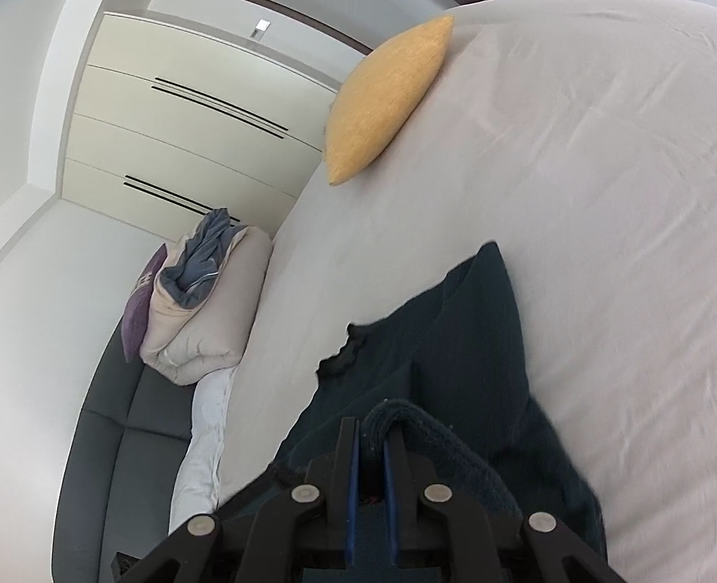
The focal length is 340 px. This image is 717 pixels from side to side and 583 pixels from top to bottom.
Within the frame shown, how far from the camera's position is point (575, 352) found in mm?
161

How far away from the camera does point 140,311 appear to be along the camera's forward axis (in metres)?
1.202

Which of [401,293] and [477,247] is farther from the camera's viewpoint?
[401,293]

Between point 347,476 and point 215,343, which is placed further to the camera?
point 215,343

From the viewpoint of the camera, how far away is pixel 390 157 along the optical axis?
59.6cm

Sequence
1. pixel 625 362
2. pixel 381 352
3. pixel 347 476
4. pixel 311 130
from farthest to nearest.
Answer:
pixel 311 130, pixel 381 352, pixel 625 362, pixel 347 476

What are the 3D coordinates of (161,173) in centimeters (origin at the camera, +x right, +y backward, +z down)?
(-148.3, -218.3, -94.1)

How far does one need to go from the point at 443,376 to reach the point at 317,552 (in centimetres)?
20.7

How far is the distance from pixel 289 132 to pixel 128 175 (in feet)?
4.313

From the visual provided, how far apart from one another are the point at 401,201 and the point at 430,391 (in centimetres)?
30.0

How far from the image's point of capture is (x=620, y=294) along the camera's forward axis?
14.7 centimetres

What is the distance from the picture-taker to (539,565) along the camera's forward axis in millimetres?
44

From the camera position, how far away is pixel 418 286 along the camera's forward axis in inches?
13.62

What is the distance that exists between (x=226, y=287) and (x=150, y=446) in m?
0.868

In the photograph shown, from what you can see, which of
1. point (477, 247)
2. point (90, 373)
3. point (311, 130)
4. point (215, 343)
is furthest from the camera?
point (311, 130)

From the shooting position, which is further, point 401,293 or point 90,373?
point 90,373

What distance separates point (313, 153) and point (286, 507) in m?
2.486

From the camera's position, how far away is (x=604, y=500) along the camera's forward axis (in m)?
0.106

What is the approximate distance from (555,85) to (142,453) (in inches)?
71.97

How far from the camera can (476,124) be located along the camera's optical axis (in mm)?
363

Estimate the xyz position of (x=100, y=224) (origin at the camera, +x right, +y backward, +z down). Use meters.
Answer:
(-2.108, -2.181, -0.626)

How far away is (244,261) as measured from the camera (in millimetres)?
1410

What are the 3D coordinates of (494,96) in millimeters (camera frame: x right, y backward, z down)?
(162, -346, -245)
